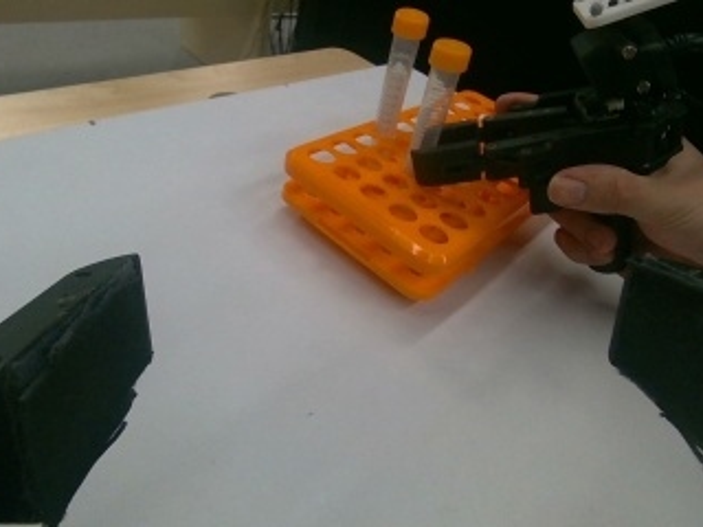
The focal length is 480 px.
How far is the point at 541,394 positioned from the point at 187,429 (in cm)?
18.7

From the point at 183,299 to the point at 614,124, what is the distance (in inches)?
9.68

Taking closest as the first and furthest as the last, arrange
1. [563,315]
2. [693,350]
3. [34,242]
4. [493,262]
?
[693,350], [34,242], [563,315], [493,262]

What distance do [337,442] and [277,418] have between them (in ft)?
0.096

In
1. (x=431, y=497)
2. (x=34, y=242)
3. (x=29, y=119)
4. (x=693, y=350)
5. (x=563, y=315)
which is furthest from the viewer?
(x=29, y=119)

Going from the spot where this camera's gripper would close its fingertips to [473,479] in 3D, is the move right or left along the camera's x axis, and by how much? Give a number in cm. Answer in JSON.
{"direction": "right", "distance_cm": 5.1}

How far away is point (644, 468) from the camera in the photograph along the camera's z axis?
248 millimetres

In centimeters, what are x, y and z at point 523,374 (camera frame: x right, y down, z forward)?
(9.8, 6.3, 27.5)

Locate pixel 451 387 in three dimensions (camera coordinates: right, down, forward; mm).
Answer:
(53, 66, 256)

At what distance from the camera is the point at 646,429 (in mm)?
267

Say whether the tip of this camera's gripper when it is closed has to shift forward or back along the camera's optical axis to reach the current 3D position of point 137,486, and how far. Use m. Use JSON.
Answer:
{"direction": "forward", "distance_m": 0.071}

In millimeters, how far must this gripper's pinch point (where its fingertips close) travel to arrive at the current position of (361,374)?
147

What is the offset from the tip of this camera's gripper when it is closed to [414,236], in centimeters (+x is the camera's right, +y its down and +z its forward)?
(3.0, -1.7, 15.2)

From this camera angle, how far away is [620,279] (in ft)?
1.203

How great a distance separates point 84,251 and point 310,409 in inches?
6.18

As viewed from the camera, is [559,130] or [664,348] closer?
[664,348]

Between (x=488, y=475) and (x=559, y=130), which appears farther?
(x=559, y=130)

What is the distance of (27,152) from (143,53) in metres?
2.001

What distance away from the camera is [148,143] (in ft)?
1.158

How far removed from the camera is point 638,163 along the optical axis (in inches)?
9.84

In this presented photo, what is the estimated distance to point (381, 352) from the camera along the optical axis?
26.3 cm

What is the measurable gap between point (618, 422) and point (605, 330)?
0.071 meters

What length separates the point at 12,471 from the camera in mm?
58

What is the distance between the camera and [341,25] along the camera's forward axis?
1.389 meters

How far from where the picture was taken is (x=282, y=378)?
0.235 m

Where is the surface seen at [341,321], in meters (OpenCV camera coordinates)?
(-0.006, 0.033, 0.272)

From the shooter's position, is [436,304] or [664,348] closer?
[664,348]
